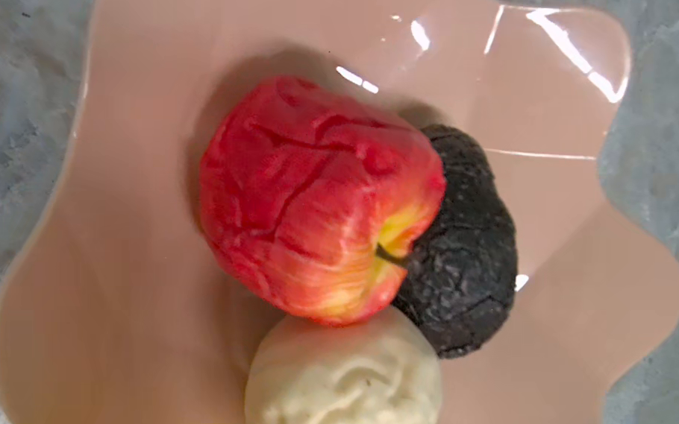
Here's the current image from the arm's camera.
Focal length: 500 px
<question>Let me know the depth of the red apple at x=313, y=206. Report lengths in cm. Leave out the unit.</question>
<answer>14.2</answer>
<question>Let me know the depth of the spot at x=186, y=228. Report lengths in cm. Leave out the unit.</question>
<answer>17.7</answer>
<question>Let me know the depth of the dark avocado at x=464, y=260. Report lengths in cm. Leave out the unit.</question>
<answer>19.2</answer>
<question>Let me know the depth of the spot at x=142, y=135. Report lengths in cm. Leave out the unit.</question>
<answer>15.0</answer>
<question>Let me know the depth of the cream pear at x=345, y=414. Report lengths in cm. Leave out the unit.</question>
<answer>14.9</answer>
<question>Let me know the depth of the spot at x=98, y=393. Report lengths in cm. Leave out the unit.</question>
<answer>13.0</answer>
